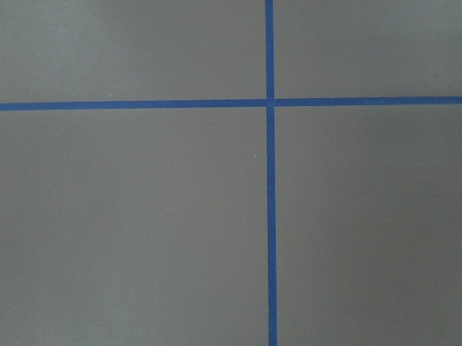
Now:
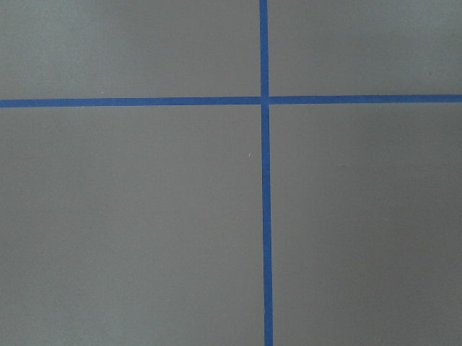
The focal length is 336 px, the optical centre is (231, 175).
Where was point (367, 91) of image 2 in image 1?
[372, 93]
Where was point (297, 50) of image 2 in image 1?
[302, 52]
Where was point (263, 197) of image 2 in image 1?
[268, 199]
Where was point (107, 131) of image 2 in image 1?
[115, 133]
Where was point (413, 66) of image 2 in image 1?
[419, 68]
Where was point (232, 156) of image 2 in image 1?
[238, 158]
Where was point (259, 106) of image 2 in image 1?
[264, 108]
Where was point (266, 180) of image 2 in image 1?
[271, 182]
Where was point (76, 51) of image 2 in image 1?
[84, 55]
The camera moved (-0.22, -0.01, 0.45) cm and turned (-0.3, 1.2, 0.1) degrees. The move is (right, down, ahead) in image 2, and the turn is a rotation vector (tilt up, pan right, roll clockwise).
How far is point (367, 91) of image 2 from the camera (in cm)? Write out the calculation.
Match in image 1: (372, 93)
Lens distortion: small
Corrected for the turn = (372, 93) rotated by (0.3, -1.2, -0.1) degrees = (364, 92)
Disparity in x = 364 - 367 = -3 px, too small to triangulate
Depth ≈ 41.3 cm
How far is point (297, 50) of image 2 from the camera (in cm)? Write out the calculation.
Match in image 1: (302, 52)
Lens distortion: small
Corrected for the turn = (302, 52) rotated by (0.3, -1.2, -0.1) degrees = (295, 50)
Disparity in x = 295 - 297 = -2 px, too small to triangulate
Depth ≈ 41.9 cm
